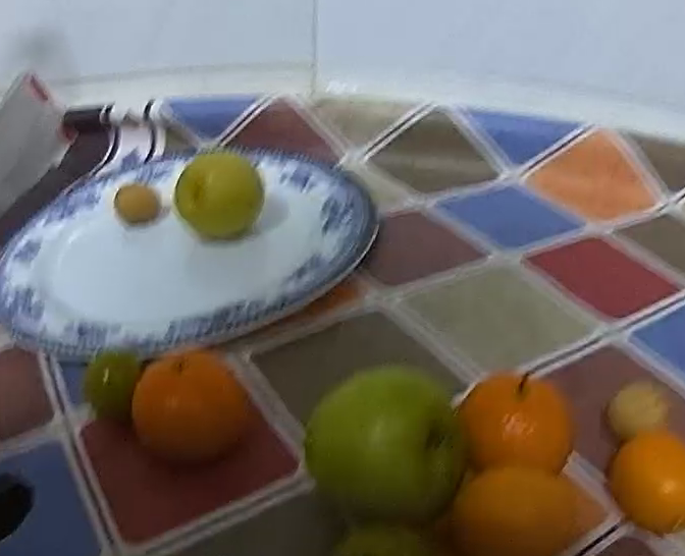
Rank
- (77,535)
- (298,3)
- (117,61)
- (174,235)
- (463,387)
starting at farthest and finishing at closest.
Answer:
(117,61) → (298,3) → (174,235) → (463,387) → (77,535)

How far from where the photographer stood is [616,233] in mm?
358

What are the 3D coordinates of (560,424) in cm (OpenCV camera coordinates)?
(7.0, 4.6, 19.0)

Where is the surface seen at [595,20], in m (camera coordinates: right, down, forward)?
(0.166, -0.187, 0.387)

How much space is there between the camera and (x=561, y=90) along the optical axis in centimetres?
42.0

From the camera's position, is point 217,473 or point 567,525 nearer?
point 567,525

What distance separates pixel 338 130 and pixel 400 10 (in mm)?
97

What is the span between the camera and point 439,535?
0.610 feet

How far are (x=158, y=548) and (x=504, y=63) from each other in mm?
377

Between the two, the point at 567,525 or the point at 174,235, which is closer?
the point at 567,525

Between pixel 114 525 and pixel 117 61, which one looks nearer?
pixel 114 525

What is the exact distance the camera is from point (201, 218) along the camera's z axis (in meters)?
0.332

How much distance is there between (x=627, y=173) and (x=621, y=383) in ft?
0.671

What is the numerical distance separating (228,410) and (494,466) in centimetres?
9.1

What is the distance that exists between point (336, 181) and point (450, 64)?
0.426ft

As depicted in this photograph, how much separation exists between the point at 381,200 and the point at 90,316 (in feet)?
0.619

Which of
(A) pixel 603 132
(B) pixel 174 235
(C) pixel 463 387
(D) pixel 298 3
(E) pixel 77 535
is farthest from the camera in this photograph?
(D) pixel 298 3

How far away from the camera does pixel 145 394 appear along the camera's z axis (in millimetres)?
208

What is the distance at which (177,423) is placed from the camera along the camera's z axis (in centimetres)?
20.2

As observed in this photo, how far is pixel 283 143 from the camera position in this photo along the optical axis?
44.3 cm

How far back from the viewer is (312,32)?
434mm

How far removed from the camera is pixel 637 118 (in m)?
0.407

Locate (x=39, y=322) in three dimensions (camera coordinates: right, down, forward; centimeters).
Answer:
(-14.8, 1.5, 28.0)
